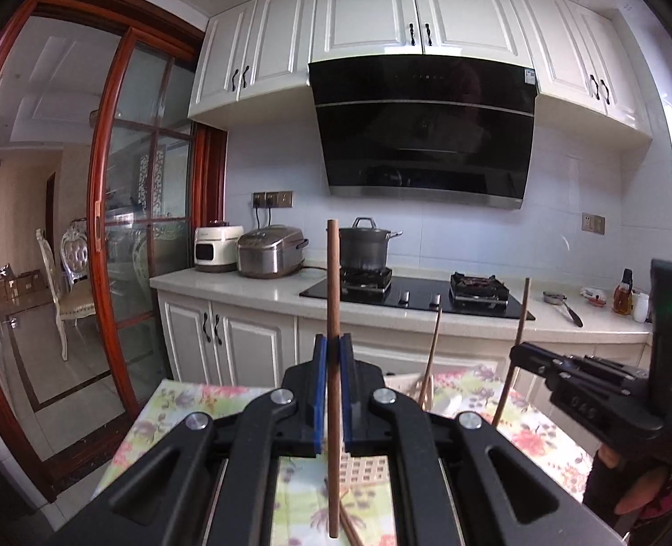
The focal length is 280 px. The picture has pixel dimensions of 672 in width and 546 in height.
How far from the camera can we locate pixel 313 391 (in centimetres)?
8.4

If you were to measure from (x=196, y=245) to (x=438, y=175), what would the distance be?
116.2cm

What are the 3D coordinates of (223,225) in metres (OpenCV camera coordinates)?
(-0.566, -0.241, 1.298)

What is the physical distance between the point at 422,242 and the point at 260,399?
128.4 cm

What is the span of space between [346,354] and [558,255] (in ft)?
4.815

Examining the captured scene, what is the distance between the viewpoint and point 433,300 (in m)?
0.828

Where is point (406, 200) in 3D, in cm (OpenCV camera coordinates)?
(33.6, -34.6, 125.7)

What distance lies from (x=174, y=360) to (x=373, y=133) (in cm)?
141.7

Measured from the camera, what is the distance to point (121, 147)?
93.6 centimetres

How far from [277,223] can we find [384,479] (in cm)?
136.9

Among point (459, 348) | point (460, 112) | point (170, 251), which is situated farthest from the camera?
point (170, 251)

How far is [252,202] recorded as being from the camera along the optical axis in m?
1.520

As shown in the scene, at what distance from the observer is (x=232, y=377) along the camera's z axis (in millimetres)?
1050

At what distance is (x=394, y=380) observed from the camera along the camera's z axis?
0.356 metres

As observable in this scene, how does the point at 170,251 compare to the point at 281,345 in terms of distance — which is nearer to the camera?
the point at 281,345

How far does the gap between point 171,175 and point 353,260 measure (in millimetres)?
1163

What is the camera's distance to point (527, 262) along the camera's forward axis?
1118 mm

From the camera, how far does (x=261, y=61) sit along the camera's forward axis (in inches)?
38.30

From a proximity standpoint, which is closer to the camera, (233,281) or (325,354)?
(325,354)

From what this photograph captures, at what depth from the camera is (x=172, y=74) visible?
107.8cm

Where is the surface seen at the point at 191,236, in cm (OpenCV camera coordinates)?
(-86.8, -22.4, 149.6)

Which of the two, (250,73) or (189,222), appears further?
(189,222)

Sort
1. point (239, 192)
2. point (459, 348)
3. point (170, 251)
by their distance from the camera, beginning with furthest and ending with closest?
point (239, 192) > point (170, 251) > point (459, 348)
